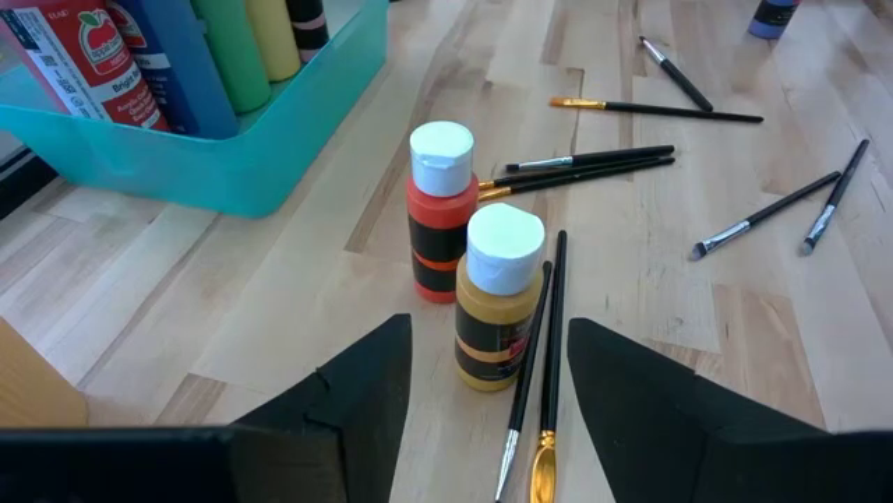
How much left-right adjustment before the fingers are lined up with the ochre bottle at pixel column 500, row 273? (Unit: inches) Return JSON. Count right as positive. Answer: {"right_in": 0.3}
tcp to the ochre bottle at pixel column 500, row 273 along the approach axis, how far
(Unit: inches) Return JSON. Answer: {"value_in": 2.1}
